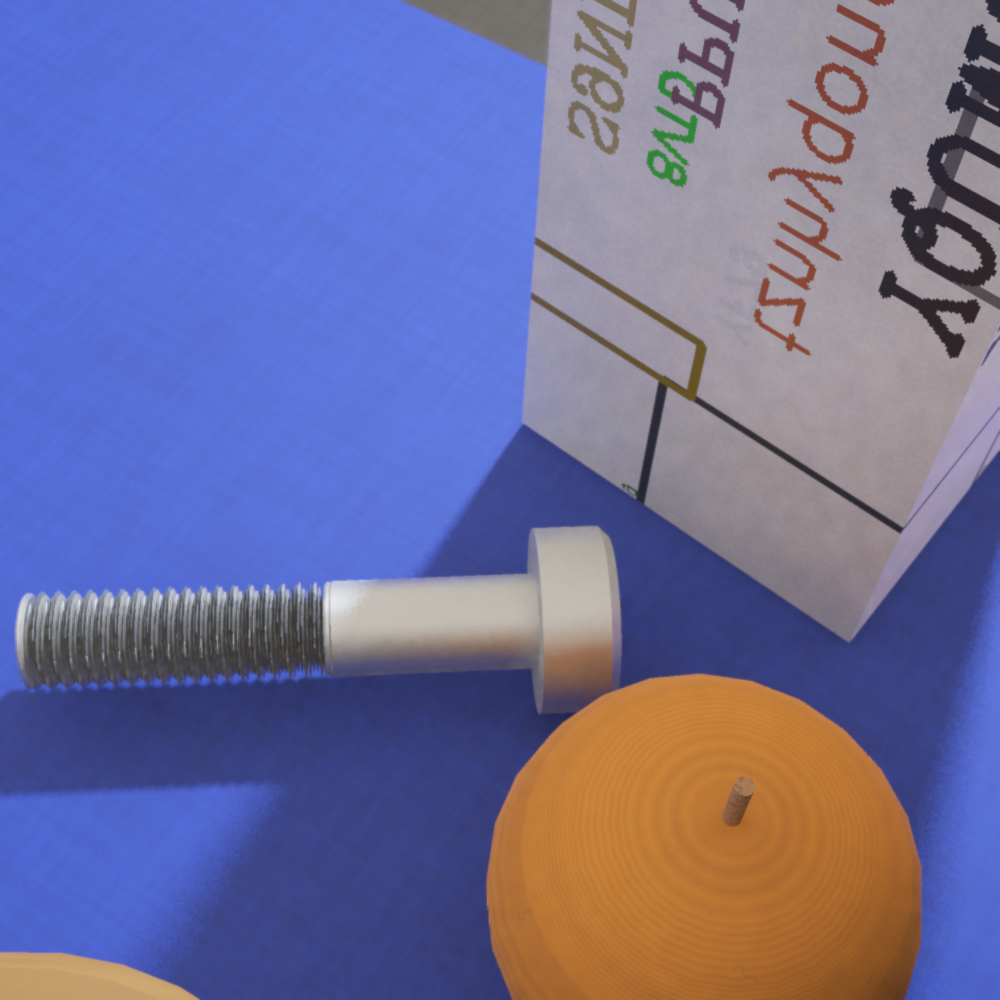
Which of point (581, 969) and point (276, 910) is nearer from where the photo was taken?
point (581, 969)

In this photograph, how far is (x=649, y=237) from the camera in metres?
0.234

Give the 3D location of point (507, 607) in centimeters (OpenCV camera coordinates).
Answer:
(0.1, 1.7, 25.0)

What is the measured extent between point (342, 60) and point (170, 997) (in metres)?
0.252

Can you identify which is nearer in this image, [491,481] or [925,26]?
[925,26]

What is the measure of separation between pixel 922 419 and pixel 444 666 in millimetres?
84

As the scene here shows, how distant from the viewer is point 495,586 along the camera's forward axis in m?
0.252

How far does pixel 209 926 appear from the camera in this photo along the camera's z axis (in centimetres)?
24.4

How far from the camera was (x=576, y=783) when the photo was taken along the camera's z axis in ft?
0.673

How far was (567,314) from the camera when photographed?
0.262 m

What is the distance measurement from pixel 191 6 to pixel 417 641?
0.183 metres

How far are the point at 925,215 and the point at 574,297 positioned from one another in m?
0.074

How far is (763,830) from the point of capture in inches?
7.72

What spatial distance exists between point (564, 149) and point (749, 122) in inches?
1.45

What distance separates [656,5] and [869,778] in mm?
105

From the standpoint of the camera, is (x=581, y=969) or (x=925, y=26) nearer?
(x=925, y=26)

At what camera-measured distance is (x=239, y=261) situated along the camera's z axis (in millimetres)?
317

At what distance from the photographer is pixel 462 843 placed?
0.827 feet

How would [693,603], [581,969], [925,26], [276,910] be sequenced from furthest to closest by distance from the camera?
[693,603], [276,910], [581,969], [925,26]

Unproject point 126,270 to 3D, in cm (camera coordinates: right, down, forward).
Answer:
(-7.5, -4.6, 31.5)

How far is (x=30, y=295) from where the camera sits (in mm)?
310

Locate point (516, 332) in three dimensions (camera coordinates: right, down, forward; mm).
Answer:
(3, -33, 309)

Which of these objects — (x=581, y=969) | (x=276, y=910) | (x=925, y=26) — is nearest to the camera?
(x=925, y=26)
